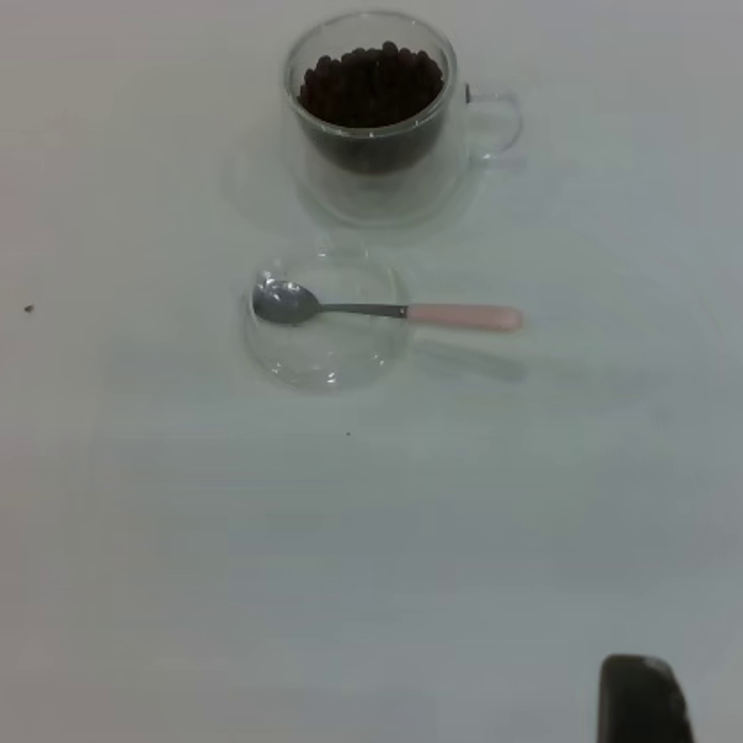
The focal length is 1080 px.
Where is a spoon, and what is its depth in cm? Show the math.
Location: (283, 303)
Edge pixels: (251, 296), (511, 332)
Apparent span = √((511 − 251)² + (332 − 296)²) = 262 px
True span ≈ 13.2 cm
Distance = focal length × true span ÷ apparent span = 1080 × 13.2 ÷ 262 = 54.4 cm
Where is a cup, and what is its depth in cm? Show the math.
Location: (374, 176)
Edge pixels: (297, 179), (454, 53)
Apparent span = √((454 − 297)² + (179 − 53)²) = 201 px
True span ≈ 11.0 cm
Distance = focal length × true span ÷ apparent span = 1080 × 11.0 ÷ 201 = 59.1 cm
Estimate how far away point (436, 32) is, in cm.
53.2
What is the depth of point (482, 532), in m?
0.486
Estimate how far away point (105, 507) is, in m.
0.493
